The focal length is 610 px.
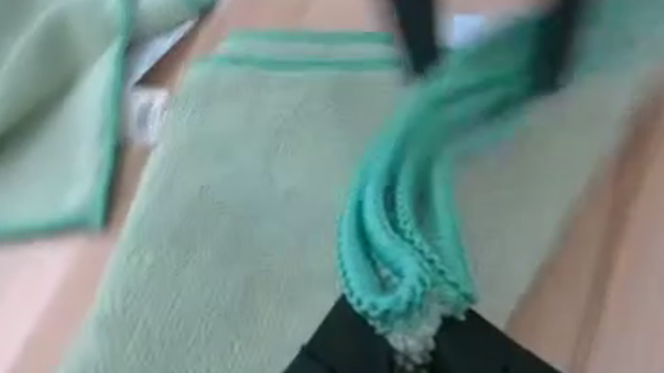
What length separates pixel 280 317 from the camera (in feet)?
0.637

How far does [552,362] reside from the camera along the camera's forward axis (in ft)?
0.532

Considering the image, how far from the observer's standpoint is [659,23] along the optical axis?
205 millimetres

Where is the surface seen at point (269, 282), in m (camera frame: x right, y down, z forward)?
(-0.021, 0.032, 0.201)

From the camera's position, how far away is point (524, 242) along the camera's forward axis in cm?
17.6

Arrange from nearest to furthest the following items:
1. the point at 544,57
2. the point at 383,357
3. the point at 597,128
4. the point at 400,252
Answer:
the point at 383,357 → the point at 400,252 → the point at 544,57 → the point at 597,128

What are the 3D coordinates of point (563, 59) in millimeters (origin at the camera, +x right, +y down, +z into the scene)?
(50, -27, 130)

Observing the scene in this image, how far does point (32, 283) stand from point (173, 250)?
0.237 feet

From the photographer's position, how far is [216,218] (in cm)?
21.8

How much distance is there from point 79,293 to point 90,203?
39 millimetres

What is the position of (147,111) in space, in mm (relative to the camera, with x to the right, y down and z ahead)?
(-82, -33, 272)

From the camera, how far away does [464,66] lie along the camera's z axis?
0.465 ft

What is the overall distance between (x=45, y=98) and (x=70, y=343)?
0.124m

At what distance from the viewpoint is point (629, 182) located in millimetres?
182

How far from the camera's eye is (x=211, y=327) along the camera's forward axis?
0.199 metres

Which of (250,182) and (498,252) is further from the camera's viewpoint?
(250,182)

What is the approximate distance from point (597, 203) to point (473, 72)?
0.071 m

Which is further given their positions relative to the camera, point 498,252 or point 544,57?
point 498,252

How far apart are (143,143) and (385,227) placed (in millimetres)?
183

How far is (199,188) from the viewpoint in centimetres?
22.5

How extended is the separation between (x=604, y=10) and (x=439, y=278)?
15.5 centimetres

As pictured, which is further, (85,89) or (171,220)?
(85,89)

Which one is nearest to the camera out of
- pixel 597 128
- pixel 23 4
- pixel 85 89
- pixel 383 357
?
pixel 383 357
